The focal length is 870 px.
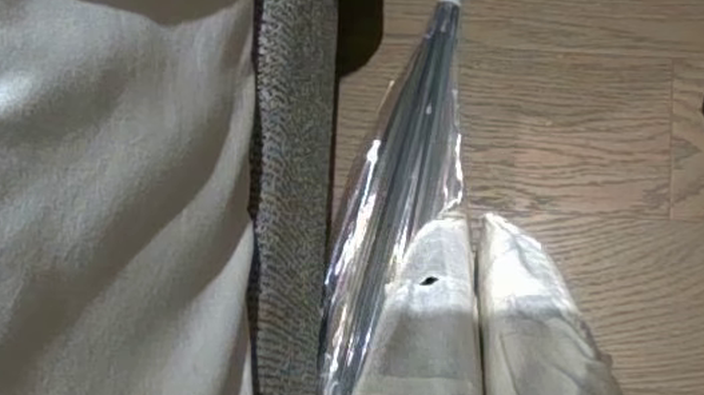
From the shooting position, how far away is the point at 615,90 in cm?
70.5

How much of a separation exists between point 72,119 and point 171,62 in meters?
0.06

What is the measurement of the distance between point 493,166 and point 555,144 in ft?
0.17

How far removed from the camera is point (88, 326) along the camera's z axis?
0.675ft

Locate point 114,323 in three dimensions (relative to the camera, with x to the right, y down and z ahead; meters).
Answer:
(-0.061, 0.032, 0.220)

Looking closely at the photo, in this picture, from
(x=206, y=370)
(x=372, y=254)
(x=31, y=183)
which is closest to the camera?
(x=31, y=183)

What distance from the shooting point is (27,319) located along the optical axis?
174mm

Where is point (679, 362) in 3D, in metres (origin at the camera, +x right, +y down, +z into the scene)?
(0.253, 0.129, 0.656)

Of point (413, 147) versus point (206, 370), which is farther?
point (413, 147)

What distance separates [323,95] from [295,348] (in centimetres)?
16.5

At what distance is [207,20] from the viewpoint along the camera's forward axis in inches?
11.46

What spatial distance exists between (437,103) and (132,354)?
493mm

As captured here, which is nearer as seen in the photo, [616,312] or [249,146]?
[249,146]

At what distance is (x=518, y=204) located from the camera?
691 millimetres

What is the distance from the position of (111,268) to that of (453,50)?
0.53m

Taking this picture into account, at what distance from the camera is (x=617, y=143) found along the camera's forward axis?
69.6 centimetres

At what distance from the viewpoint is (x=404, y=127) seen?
2.258ft

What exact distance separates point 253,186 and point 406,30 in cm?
38.9

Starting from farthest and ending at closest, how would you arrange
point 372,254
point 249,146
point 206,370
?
point 372,254 > point 249,146 > point 206,370

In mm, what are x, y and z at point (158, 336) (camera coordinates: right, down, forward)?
(-57, 41, 251)

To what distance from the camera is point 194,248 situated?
0.895 ft

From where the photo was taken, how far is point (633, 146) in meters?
0.69
